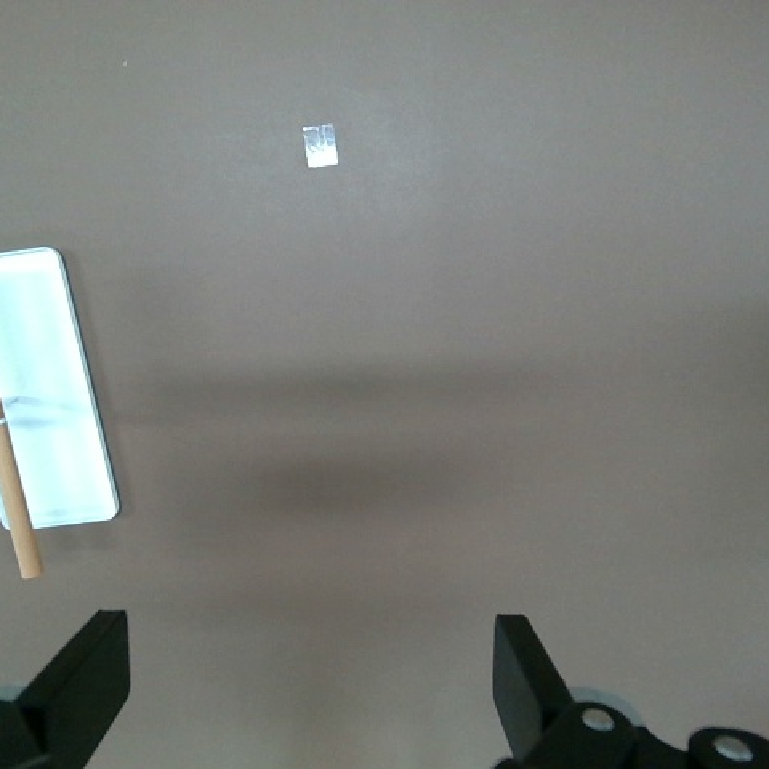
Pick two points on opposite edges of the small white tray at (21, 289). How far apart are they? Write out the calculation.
True size ≈ 23.9 cm
Edges: (10, 251), (78, 522)
Size in pixels = √((78 − 10)² + (522 − 251)²) = 279 px
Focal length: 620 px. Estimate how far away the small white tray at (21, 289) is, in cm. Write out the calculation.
Depth = focal length × true size ÷ size in pixels = 620 × 23.9 ÷ 279 = 53.1 cm
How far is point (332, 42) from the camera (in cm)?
47.0
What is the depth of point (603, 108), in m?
0.479
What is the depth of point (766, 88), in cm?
47.5
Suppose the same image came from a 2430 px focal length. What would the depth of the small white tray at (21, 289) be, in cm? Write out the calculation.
Depth = focal length × true size ÷ size in pixels = 2430 × 23.9 ÷ 279 = 208.2 cm
